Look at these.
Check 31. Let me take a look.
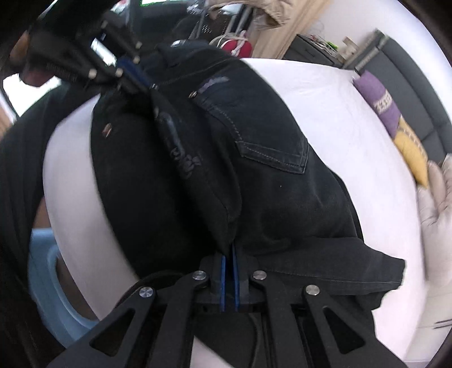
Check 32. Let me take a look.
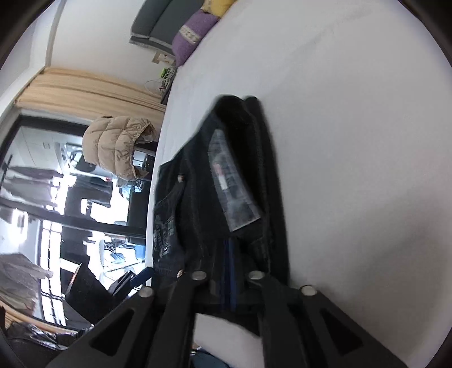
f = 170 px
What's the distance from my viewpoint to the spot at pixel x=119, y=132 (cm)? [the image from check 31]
Relative to the camera, the spot at pixel x=119, y=132 sits at a depth of 16.9 centimeters.
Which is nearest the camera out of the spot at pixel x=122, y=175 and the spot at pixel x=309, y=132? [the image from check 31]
In the depth comparison of the spot at pixel x=122, y=175 and the spot at pixel x=309, y=132, the closer one is the spot at pixel x=122, y=175.
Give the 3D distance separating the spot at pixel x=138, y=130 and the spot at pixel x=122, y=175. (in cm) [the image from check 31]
The Euclidean distance from the spot at pixel x=138, y=130 to the spot at pixel x=122, y=175 measures 5.6 centimeters.
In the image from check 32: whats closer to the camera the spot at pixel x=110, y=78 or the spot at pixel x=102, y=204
Depth-wise, of the spot at pixel x=110, y=78 and the spot at pixel x=102, y=204, the nearer is the spot at pixel x=110, y=78.
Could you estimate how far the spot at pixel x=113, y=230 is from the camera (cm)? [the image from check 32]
The z-distance from the camera to the spot at pixel x=113, y=230 is 117.1 centimeters.
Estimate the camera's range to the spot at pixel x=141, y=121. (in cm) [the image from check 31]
Looking through the camera, the spot at pixel x=141, y=121 is about 17.5 centimeters away.
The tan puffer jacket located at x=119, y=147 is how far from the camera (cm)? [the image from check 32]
Looking through the camera, the tan puffer jacket located at x=119, y=147 is about 112.4 centimeters away.
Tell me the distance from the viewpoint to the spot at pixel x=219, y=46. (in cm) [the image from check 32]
From the lens, the spot at pixel x=219, y=46 is about 39.8 centimeters away.
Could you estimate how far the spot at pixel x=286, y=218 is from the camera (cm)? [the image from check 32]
The depth at the spot at pixel x=286, y=218 is 13.0 centimeters.
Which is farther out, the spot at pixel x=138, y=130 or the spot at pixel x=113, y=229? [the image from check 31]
As for the spot at pixel x=138, y=130 and the spot at pixel x=113, y=229, the farther away is the spot at pixel x=138, y=130.
